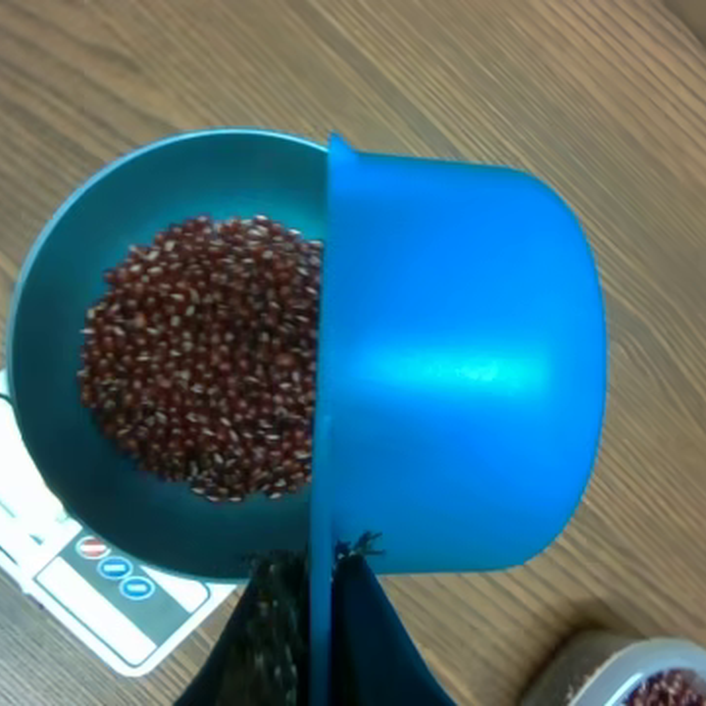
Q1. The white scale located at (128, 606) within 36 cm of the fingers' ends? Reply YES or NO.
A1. YES

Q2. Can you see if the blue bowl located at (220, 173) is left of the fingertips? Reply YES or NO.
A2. YES

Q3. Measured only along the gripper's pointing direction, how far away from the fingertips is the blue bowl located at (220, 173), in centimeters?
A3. 19.6

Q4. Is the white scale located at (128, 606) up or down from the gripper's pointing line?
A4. down

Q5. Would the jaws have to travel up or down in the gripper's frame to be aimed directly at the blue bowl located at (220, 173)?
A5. up

